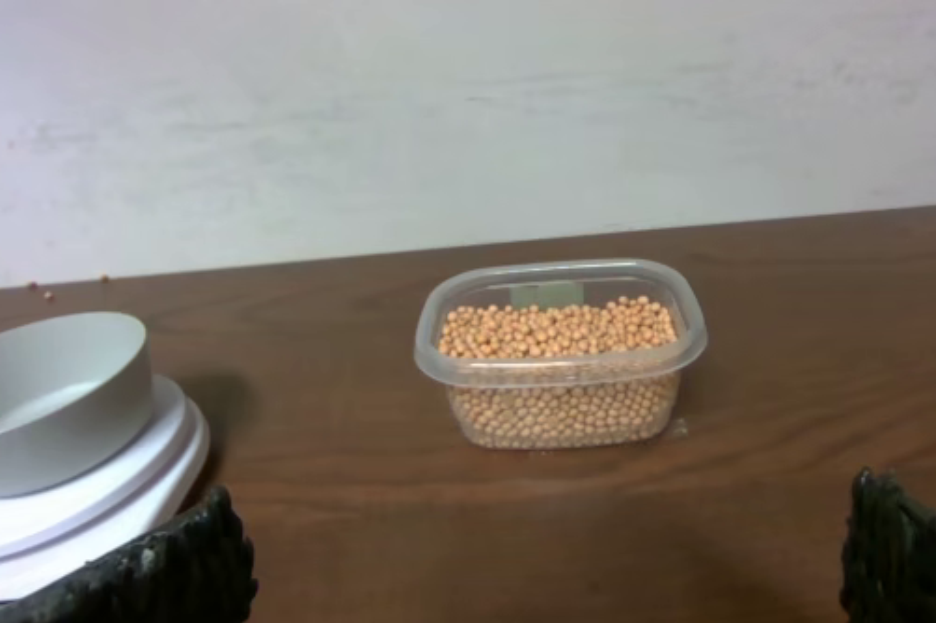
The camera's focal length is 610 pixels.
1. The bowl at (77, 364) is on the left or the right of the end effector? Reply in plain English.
To grasp the bowl at (77, 364), the jaws have to slide left.
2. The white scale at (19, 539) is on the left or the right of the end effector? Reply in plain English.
To grasp the white scale at (19, 539), the jaws have to slide left.
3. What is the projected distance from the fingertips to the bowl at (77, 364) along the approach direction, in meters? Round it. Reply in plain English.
Projected onto the approach axis, the distance from the fingertips to the bowl at (77, 364) comes to 0.25 m.
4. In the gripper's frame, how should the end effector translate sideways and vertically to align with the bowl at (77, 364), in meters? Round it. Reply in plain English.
In the gripper's own frame, pointing the fingers straight at the bowl at (77, 364) calls for a shift of 0.28 m left and 0.10 m down.
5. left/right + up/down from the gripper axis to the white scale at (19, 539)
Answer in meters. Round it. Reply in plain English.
The alignment correction needed for the white scale at (19, 539) in the end effector's frame is 0.24 m left and 0.13 m down.
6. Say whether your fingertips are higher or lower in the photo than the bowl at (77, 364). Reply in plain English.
The fingertips are lower in the photo.
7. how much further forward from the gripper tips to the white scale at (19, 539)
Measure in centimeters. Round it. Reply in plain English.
Along the tool axis, the white scale at (19, 539) sits beyond the tool tip by 14 cm.
